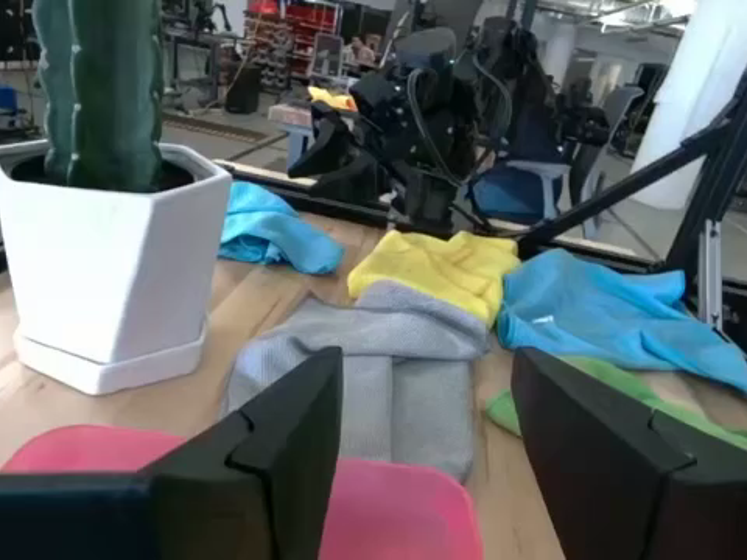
the grey towel at (371,366) left/right from fingers: 2.6 centimeters left
